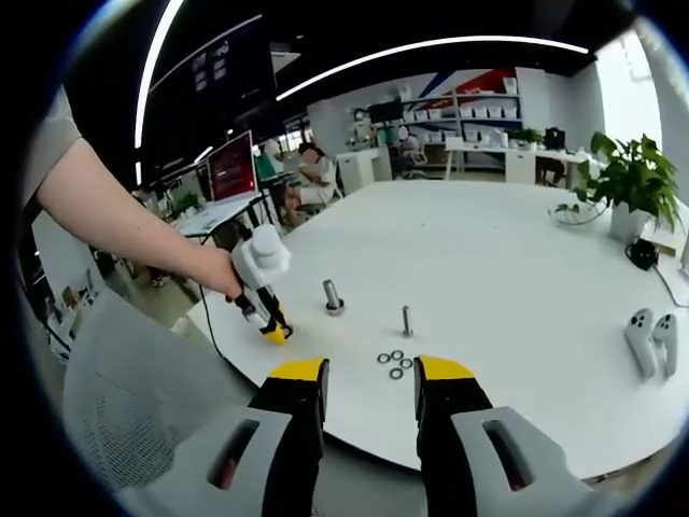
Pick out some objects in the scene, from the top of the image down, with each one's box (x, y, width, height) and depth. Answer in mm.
1. computer monitor: [368, 100, 35, 23], 3550 mm
2. green potted plant: [506, 128, 38, 22], 2220 mm
3. computer monitor: [208, 130, 49, 71], 751 mm
4. green potted plant: [173, 193, 26, 22], 2493 mm
5. metal bolt: [323, 279, 21, 37], 404 mm

